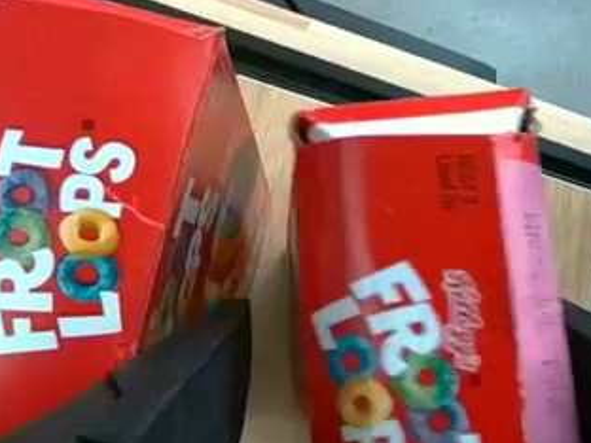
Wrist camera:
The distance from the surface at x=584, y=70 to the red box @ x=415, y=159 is forty-four inches.
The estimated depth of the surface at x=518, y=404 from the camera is three inches.
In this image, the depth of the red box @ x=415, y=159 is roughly three inches.
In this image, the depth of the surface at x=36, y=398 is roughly three inches.
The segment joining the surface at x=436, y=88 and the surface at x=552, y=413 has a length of eight inches.
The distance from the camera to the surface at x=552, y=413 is three inches.
